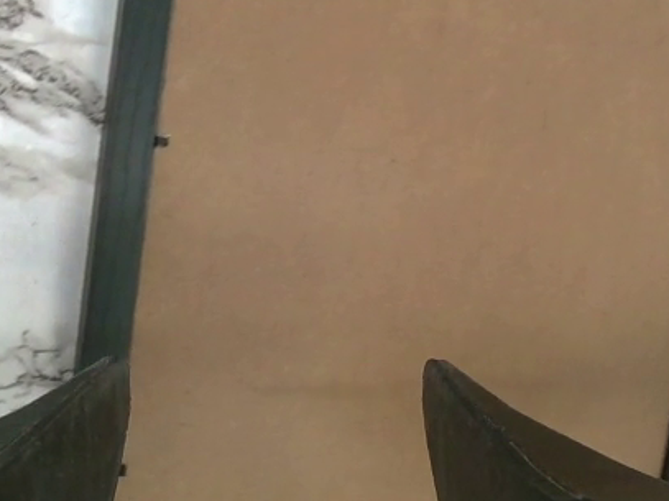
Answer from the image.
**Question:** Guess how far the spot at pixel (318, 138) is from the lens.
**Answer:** The camera is 10 inches from the spot at pixel (318, 138).

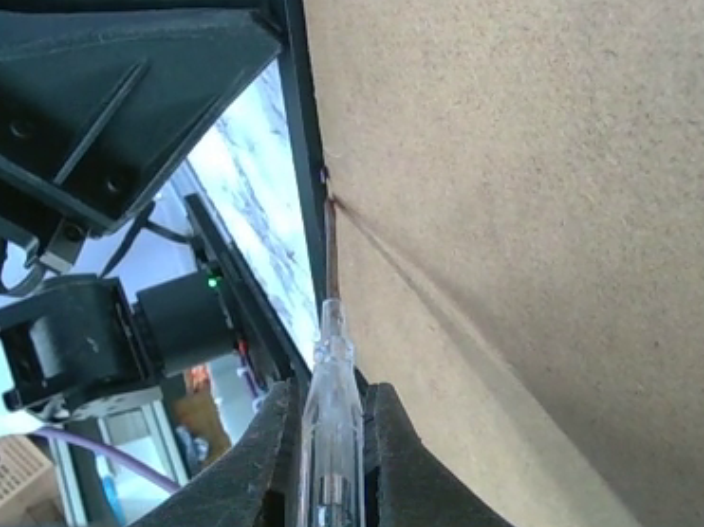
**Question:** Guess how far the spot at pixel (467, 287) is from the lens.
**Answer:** The camera is 6 inches from the spot at pixel (467, 287).

